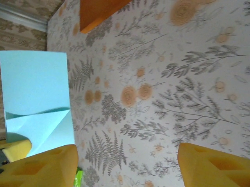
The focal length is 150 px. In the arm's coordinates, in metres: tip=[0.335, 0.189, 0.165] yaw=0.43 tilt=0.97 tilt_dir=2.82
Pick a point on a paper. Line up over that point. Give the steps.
Paper: pixel (36, 89)
Where the gripper would land: (211, 132)
Error right in the picture ≈ -0.193 m
Error up in the picture ≈ 0.066 m
Picture right, in the arm's axes = (cos(yaw), sin(yaw)) = (cos(0.43), sin(0.43)) = (0.909, 0.417)
Picture up, in the arm's axes = (-sin(yaw), cos(yaw)) = (-0.417, 0.909)
Move = error right * picture right + error up * picture up = -0.193 * (0.909, 0.417) + 0.066 * (-0.417, 0.909) = (-0.203, -0.020) m
New position = tip + move = (0.335, 0.189) + (-0.203, -0.020) = (0.132, 0.169) m
Distance to move = sqrt((-0.203)^2 + (-0.020)^2) = 0.204 m
Lined up already (within 0.02 m)? 0.204 >= 0.02, so no
